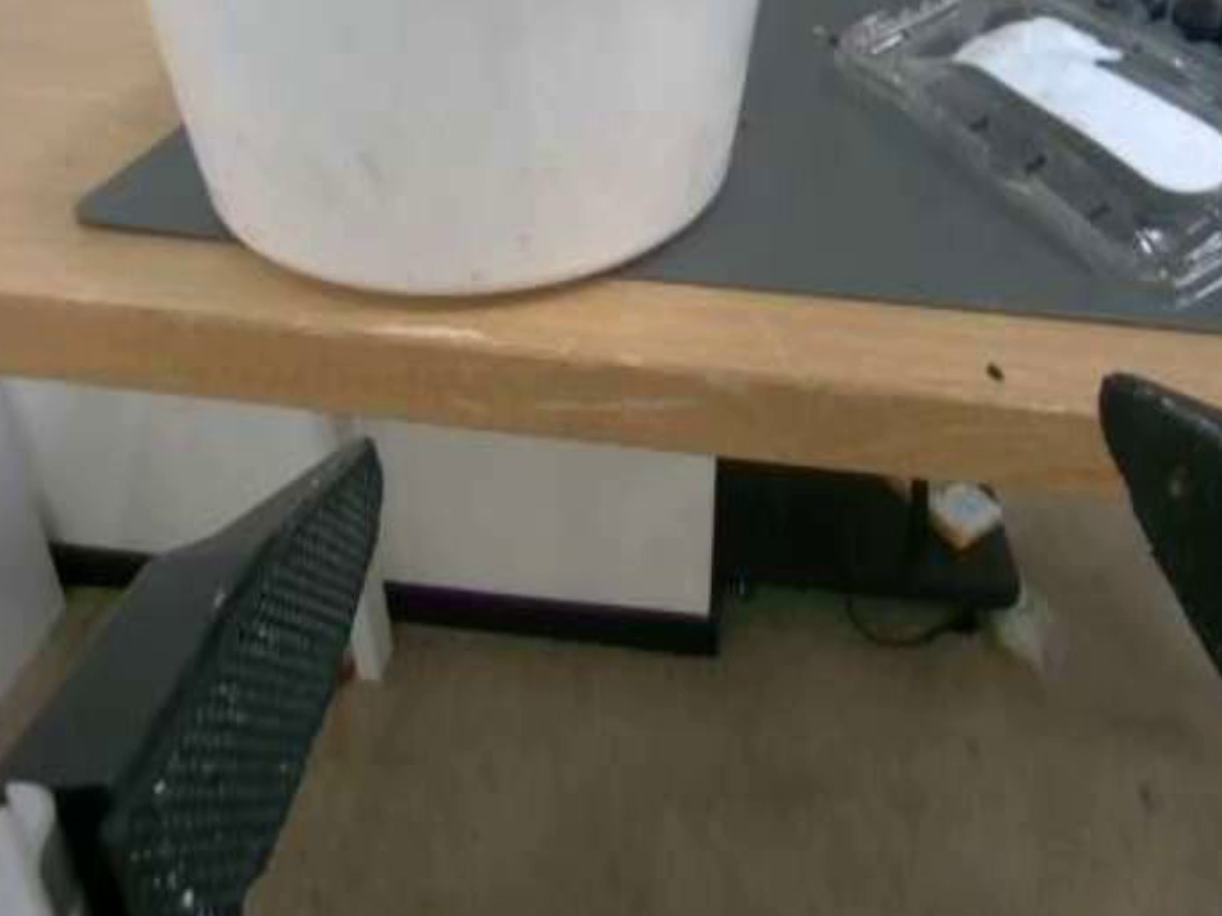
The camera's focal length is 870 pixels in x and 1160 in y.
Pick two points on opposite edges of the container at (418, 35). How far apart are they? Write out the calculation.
True span ≈ 16.8 cm
Opposite edges: (157, 35), (749, 35)
Span in the image = 749 - 157 = 592 px
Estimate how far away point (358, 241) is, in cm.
23.6
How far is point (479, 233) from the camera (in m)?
0.23
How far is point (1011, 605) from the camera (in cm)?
120.7
